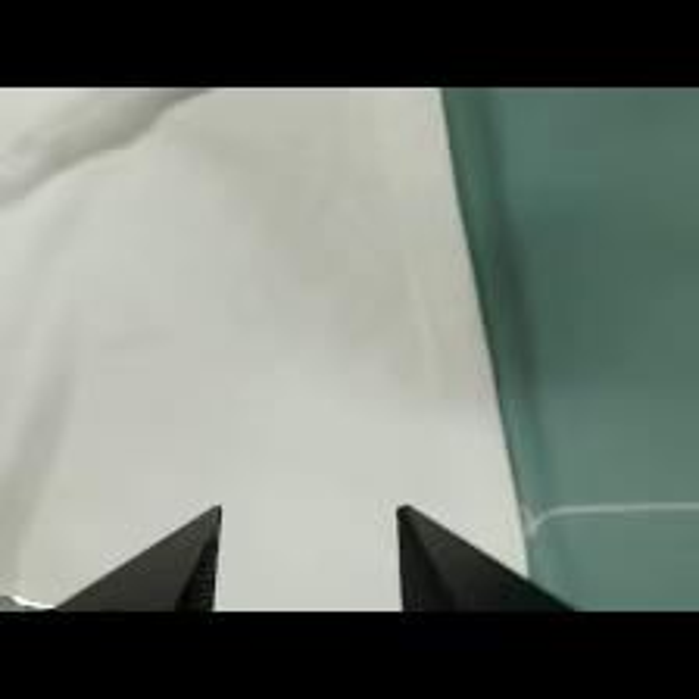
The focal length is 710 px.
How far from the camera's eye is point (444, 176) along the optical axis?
19.3cm

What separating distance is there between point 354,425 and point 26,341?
18.2 cm

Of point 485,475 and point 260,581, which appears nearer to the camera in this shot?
point 485,475

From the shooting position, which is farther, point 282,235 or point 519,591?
point 282,235

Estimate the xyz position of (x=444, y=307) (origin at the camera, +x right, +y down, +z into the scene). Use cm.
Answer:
(4.1, -2.3, 20.6)

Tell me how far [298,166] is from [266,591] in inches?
6.78

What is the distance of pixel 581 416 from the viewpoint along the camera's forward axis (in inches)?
7.56

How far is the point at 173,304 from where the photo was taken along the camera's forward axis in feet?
0.905

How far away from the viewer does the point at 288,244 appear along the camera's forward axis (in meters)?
0.233

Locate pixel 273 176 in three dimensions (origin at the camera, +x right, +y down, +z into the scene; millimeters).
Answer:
(-10, -68, 228)

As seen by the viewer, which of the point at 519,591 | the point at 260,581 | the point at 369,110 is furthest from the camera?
the point at 260,581

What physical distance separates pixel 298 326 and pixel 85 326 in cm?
11.9

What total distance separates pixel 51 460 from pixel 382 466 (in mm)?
197

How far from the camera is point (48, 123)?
285 mm

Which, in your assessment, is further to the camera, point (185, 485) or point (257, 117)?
point (185, 485)

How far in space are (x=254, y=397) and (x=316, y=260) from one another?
0.063 meters

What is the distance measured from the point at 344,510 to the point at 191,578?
0.349ft

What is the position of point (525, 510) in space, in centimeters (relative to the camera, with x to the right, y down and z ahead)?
(6.6, 3.6, 21.1)

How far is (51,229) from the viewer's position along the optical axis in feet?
1.009

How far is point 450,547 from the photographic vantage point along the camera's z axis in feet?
0.539

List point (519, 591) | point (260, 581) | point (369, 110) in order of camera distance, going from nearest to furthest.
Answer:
point (519, 591)
point (369, 110)
point (260, 581)

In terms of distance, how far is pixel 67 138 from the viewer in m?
0.281

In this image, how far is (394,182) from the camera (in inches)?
7.99
